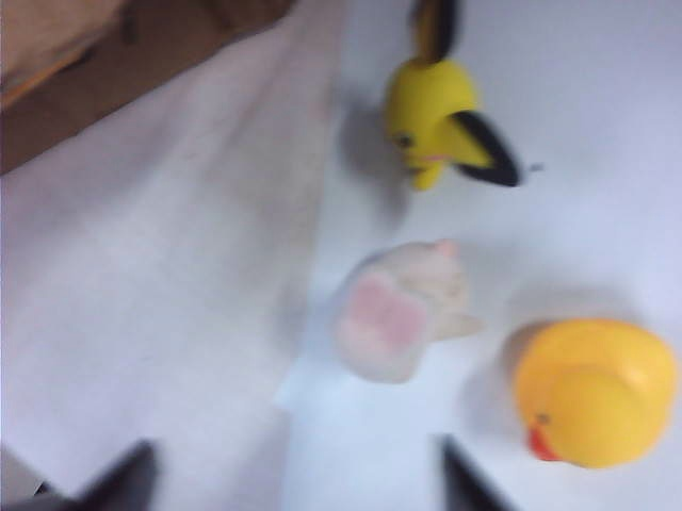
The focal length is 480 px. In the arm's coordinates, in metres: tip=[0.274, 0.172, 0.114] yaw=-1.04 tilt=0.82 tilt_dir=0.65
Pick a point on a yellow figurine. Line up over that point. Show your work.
Yellow figurine: at (434, 122)
Spot straight below the gripper: (352, 416)
Error right in the picture ≈ 0.029 m
Error up in the picture ≈ 0.087 m
Picture right, in the arm's axes = (cos(yaw), sin(yaw)) = (cos(-1.04), sin(-1.04)) = (0.506, -0.862)
Picture up, in the arm's axes = (-sin(yaw), cos(yaw)) = (0.862, 0.506)
Move = error right · picture right + error up · picture up = 0.029 · (0.506, -0.862) + 0.087 · (0.862, 0.506) = (0.090, 0.019) m
New position = tip + move = (0.274, 0.172) + (0.090, 0.019) = (0.364, 0.191) m
Length of the move = √(0.090² + 0.019²) = 0.092 m
Already lined up (within 0.02 m)? 0.092 ≥ 0.02, so no
